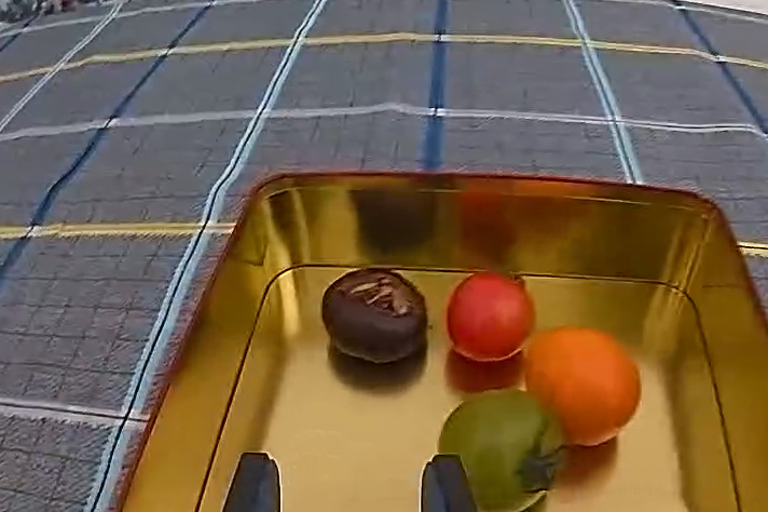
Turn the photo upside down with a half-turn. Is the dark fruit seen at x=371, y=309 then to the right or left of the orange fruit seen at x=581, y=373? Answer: Right
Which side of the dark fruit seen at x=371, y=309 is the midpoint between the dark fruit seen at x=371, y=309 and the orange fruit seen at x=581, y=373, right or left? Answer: Right
